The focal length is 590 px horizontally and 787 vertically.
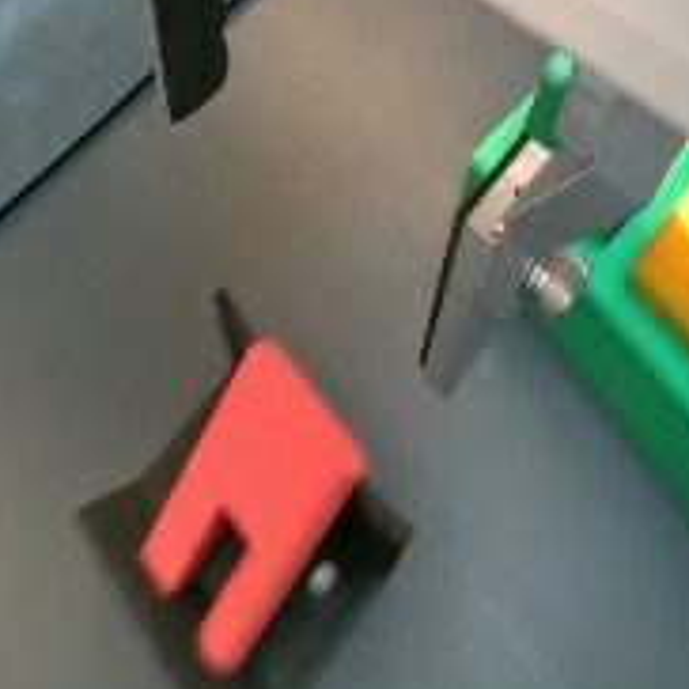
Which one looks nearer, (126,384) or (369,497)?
(369,497)

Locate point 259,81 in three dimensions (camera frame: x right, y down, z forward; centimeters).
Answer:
(-5.9, -13.8, 40.4)

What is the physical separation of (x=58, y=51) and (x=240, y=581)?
0.282 m

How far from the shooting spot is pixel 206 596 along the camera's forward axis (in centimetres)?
29.5

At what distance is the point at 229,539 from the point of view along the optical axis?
30.4cm

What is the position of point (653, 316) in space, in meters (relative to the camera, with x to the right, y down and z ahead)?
(0.150, -0.011, 0.305)

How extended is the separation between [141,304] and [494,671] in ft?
0.803

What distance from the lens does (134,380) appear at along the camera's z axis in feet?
1.102

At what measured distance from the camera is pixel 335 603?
11.80 inches

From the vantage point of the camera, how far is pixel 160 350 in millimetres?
342

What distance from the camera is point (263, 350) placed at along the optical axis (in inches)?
10.22

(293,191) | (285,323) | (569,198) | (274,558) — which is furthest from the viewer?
(293,191)

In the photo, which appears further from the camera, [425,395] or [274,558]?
[425,395]

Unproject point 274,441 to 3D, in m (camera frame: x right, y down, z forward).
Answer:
(-0.030, 0.031, 0.251)

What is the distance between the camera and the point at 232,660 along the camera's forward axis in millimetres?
270

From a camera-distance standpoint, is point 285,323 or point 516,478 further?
point 285,323

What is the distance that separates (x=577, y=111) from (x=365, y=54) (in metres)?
0.341

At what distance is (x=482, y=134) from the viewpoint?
39.6cm

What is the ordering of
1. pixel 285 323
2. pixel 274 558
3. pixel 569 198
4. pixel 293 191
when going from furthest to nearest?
pixel 293 191, pixel 285 323, pixel 274 558, pixel 569 198

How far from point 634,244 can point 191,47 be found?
0.828 ft

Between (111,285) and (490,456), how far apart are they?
0.235 m

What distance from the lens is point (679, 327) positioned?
0.995 feet

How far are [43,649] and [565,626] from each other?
26.5 centimetres
